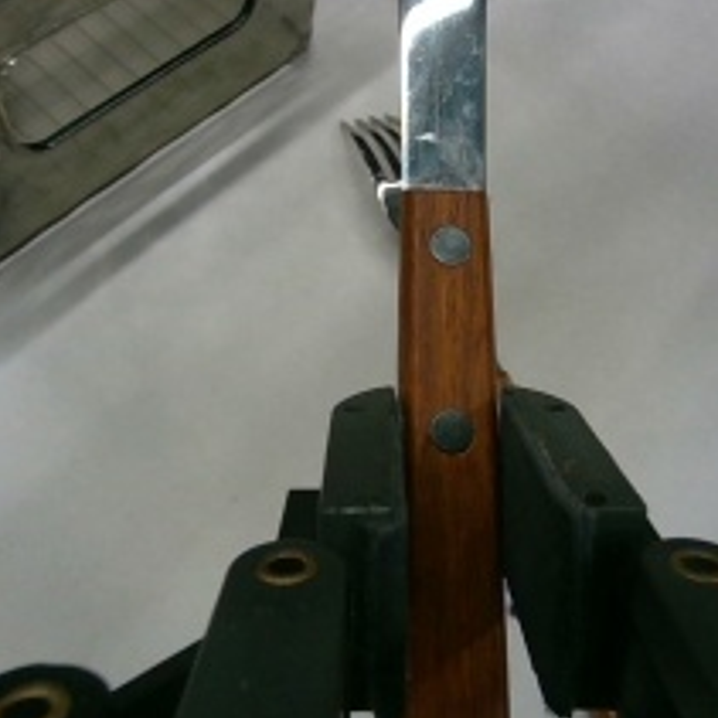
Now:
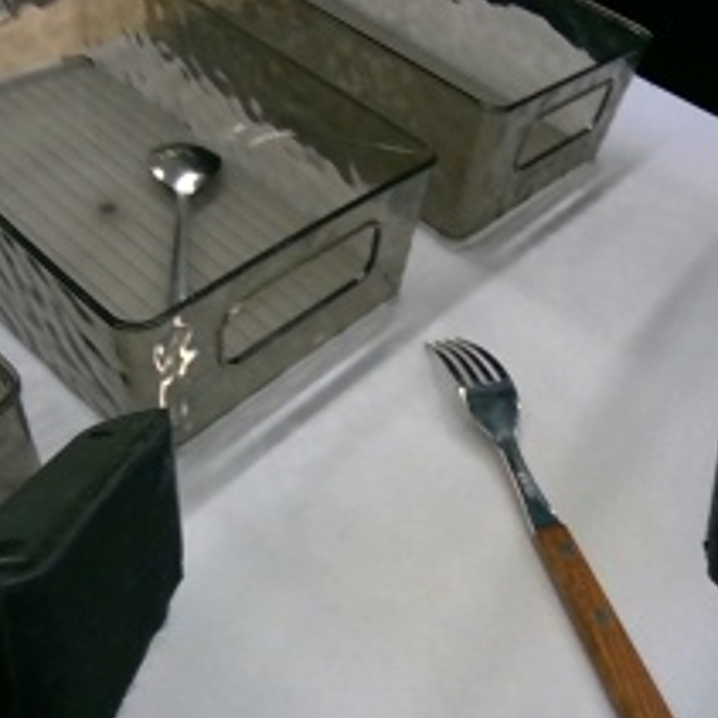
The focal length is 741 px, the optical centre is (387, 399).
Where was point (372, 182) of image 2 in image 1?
out of view
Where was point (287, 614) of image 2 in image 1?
[129, 492]
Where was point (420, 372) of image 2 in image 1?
[330, 163]
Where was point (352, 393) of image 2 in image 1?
[235, 191]
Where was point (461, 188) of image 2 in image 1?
out of view
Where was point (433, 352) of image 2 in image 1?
[350, 134]
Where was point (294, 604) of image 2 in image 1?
[139, 479]
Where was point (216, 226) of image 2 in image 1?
out of view
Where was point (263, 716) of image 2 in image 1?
[92, 625]
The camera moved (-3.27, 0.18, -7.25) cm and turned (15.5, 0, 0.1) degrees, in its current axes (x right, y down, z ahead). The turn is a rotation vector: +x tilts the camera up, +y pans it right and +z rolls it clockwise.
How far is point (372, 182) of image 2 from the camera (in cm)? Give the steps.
Same point in image 1: out of view, so can't triangulate
Depth by eye: about 33.1 cm
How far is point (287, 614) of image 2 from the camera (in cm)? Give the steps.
Same point in image 1: (129, 492)
Lens distortion: small
With the camera's turn undone = (129, 492) rotated by (-15.5, 0, -0.1) degrees = (110, 709)
Shift in x = 110 - 287 = -177 px
Pixels from centre = 110 - 387 = -277 px
Depth = (focal length * move right - pixels from centre * move ahead) / shift = (741 * (-3.27) - (-277) * (-7.25)) / (-177) = (-2423.07 - 2008.25) / (-177) = -4431.32 / (-177) = 25.0 cm
